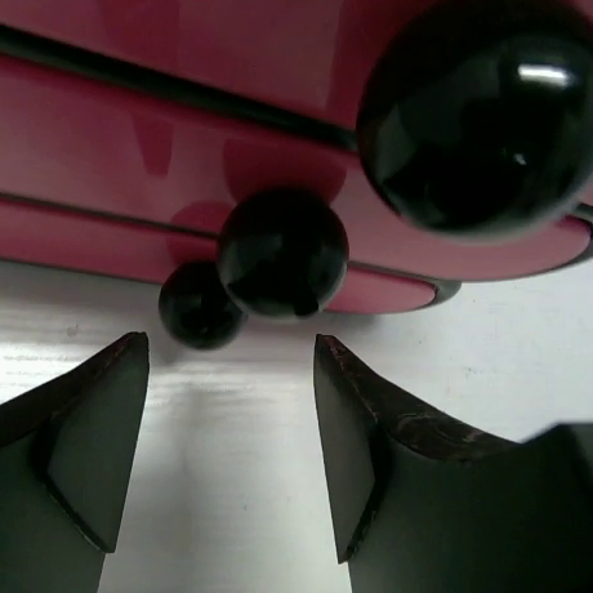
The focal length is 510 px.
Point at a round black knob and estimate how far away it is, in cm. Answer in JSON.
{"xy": [486, 121], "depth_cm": 5.8}
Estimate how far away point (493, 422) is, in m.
0.25
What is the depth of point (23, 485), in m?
0.07
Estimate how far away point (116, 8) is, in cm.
6.7
